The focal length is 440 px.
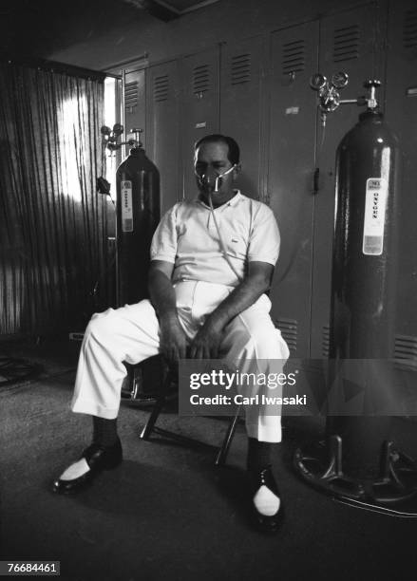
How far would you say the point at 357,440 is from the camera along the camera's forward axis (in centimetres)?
176

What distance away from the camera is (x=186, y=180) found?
129 inches

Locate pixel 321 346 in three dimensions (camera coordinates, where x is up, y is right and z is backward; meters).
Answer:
(-0.35, 0.71, -2.76)

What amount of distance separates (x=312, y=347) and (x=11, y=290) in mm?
2556

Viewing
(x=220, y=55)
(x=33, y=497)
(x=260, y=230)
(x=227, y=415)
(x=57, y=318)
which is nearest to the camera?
(x=33, y=497)

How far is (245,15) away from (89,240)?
220 cm

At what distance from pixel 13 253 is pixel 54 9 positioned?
260 centimetres

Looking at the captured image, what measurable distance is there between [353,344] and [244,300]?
1.60 feet

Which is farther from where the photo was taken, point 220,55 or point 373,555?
point 220,55

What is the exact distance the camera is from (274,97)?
2.79m

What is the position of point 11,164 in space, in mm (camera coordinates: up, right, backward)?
(1011, -1579, -3543)

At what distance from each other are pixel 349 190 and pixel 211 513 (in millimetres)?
1301

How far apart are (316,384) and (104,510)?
166cm

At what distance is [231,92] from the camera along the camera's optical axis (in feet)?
9.71

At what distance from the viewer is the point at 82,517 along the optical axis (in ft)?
5.08

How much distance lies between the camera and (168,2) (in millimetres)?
3311

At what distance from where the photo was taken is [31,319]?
3.86 m

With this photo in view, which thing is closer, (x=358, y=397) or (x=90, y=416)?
(x=358, y=397)

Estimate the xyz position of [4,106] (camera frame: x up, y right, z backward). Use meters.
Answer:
(1.43, -1.59, -3.43)

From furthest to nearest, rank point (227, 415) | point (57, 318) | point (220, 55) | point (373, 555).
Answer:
point (57, 318)
point (220, 55)
point (227, 415)
point (373, 555)

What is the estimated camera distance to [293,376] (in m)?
2.90

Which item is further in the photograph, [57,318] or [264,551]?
[57,318]

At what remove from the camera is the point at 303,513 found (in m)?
1.59
